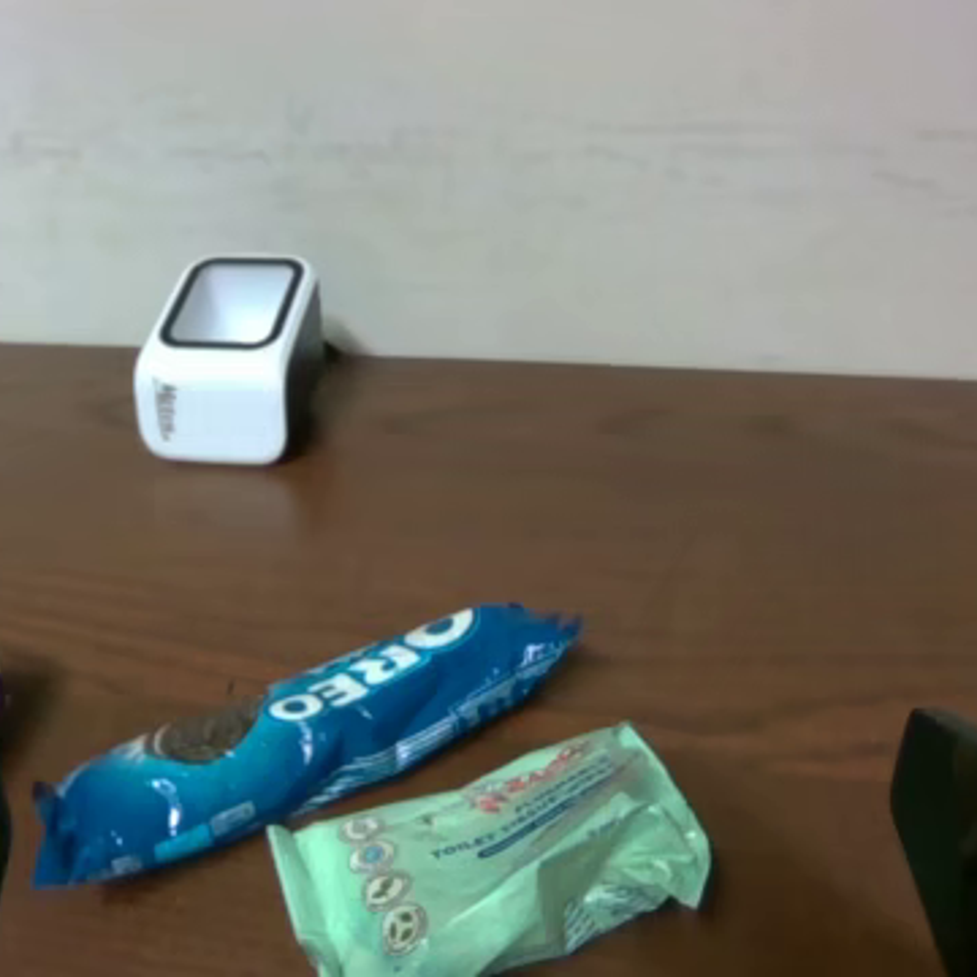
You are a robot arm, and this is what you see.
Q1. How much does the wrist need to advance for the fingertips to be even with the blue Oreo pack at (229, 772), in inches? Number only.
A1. 5.5

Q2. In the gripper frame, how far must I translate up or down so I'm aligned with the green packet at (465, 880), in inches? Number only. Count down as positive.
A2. 4.8

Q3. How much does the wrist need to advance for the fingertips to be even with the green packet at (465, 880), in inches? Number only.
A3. 3.9

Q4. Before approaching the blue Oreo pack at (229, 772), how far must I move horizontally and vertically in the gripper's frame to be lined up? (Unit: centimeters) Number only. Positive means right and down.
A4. (-6.3, 12.3)

